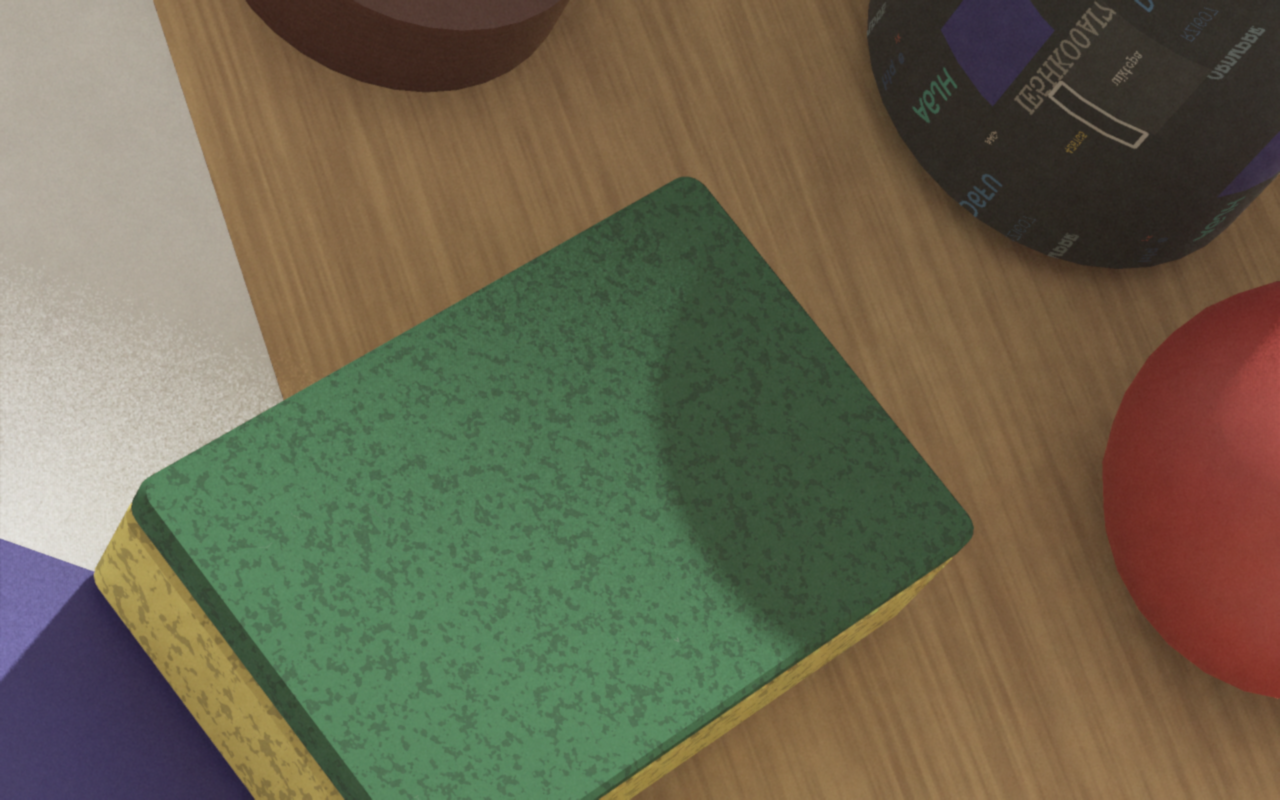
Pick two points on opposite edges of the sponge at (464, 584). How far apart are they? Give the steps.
Physical span ≈ 11.7 cm
Opposite edges: (221, 753), (825, 336)
Span in pixels = sqrt((825 - 221)^2 + (753 - 336)^2) = 734 px
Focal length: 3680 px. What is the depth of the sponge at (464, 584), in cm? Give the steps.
Distance from the camera = focal length * physical span / span in pixels = 3680 * 11.7 / 734 = 58.7 cm
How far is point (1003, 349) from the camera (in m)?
0.631
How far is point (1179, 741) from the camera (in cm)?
60.5
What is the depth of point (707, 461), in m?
0.561
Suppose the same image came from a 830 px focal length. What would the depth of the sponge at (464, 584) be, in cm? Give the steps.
Distance from the camera = focal length * physical span / span in pixels = 830 * 11.7 / 734 = 13.2 cm
